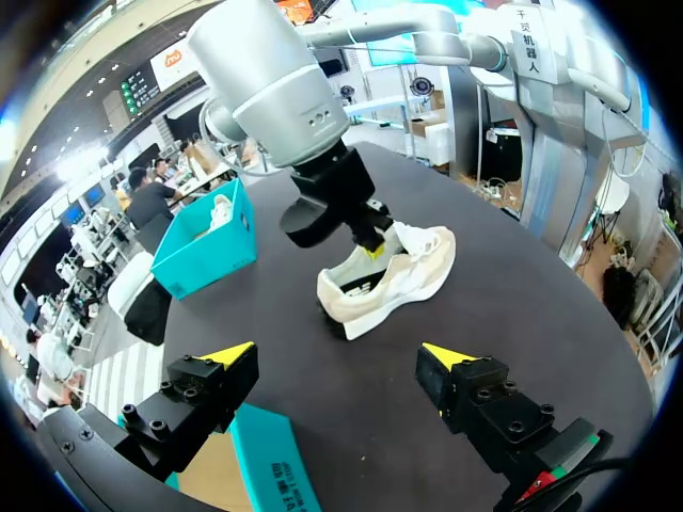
### Along the viewing direction, how far away is point <261, 93>?
136 millimeters

### depth from camera for point <375, 139>
3504 millimeters

### how much farther is point <191, 158> compared to point <261, 276>
1171 millimeters

### For this image, determine the depth of point <473, 106>.
1401 millimeters

### From this vantage point, how far off is point <249, 411>?
209 millimeters

### What's the spatial distance between point <375, 139> and point <473, 106>?
2304 millimeters

### point <304, 213> further than 520 millimeters from cam
Write 1 for yes and 0 for no.
0

### Q: distance between point <261, 93> and point <304, 213>?
139 millimeters

